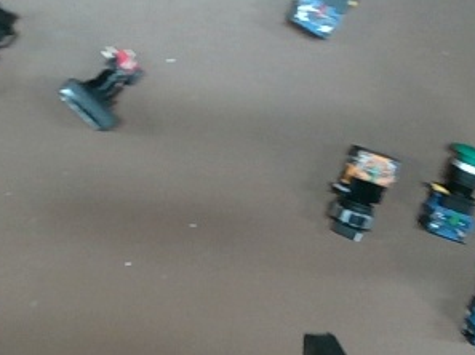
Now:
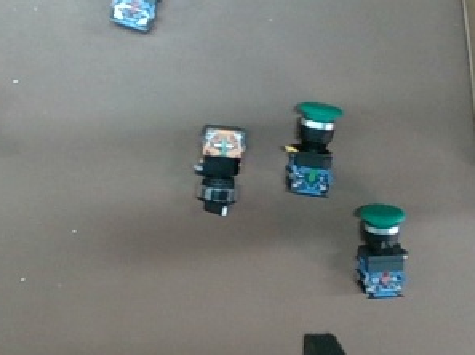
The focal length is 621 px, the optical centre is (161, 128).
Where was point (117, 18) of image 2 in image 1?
[298, 19]
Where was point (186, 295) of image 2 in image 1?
[291, 310]
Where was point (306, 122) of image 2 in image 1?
[459, 164]
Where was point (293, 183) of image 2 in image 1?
[432, 222]
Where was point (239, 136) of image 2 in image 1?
[392, 166]
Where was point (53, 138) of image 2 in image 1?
[195, 126]
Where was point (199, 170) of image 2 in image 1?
[342, 190]
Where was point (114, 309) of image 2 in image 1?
[215, 311]
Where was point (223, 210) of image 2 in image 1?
[356, 235]
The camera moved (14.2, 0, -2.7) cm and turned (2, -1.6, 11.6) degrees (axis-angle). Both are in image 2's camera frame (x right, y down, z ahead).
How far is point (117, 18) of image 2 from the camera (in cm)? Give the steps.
In image 1: (298, 19)
Lens distortion: small
With the camera's turn undone = (298, 19) rotated by (-2, 1.6, -11.6) degrees = (293, 13)
Parallax in x = 293 − 117 = 176 px
Pixels from centre = 293 − 161 = 132 px
Depth = (focal length × move right − pixels from centre × move ahead) / parallax = (621 × 14.2 − 132 × (-2.7)) / 176 = (8818.2 − (-356.4)) / 176 = 9174.6 / 176 = 52.1 cm
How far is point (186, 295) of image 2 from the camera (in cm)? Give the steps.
In image 1: (291, 310)
Lens distortion: small
With the camera's turn undone = (291, 310) rotated by (-2, 1.6, -11.6) degrees = (347, 303)
Parallax in x = 347 − 186 = 161 px
Pixels from centre = 347 − 161 = 186 px
Depth = (focal length × move right − pixels from centre × move ahead) / parallax = (621 × 14.2 − 186 × (-2.7)) / 161 = (8818.2 − (-502.2)) / 161 = 9320.4 / 161 = 57.9 cm
